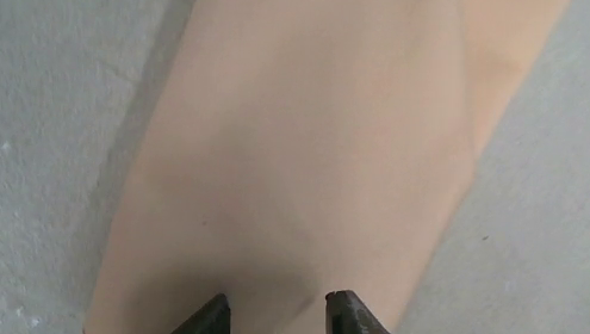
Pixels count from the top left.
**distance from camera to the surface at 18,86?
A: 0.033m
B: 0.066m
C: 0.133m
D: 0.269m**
C

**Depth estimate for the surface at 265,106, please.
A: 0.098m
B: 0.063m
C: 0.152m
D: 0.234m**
C

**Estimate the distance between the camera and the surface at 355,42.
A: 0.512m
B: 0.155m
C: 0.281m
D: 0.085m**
B

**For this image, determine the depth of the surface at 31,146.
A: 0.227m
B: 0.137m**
B

